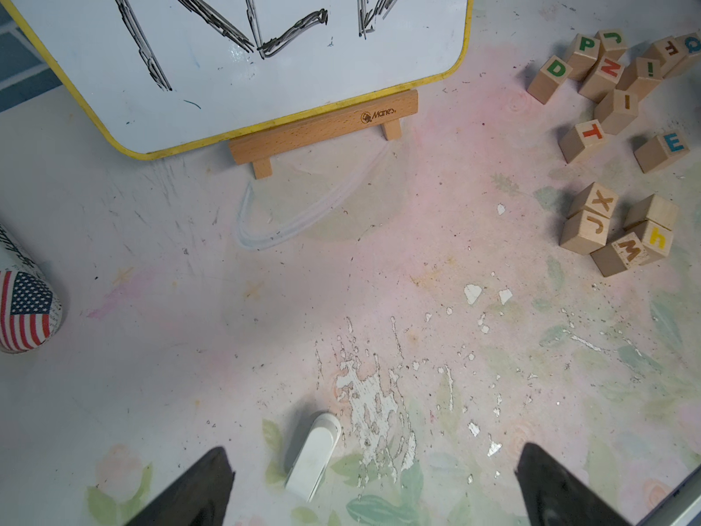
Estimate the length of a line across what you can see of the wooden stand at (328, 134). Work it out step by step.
Real size ≈ 18.7 cm
Opposite edges: (235, 162), (417, 109)
Apparent size = sqrt((417 - 235)^2 + (162 - 109)^2) = 190 px
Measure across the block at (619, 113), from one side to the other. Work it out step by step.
Real size ≈ 4.0 cm
Opposite edges: (605, 96), (629, 124)
Apparent size = sqrt((629 - 605)^2 + (124 - 96)^2) = 37 px
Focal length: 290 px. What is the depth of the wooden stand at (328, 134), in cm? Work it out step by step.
Distance = focal length * real size / apparent size = 290 * 18.7 / 190 = 28.5 cm
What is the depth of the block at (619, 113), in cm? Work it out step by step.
Distance = focal length * real size / apparent size = 290 * 4.0 / 37 = 31.4 cm
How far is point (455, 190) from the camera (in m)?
0.33
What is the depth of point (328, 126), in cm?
28.6
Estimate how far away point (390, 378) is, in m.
0.29
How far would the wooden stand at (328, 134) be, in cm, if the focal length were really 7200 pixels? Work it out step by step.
Distance = focal length * real size / apparent size = 7200 * 18.7 / 190 = 708.6 cm
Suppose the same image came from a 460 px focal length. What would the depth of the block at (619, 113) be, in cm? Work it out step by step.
Distance = focal length * real size / apparent size = 460 * 4.0 / 37 = 49.7 cm
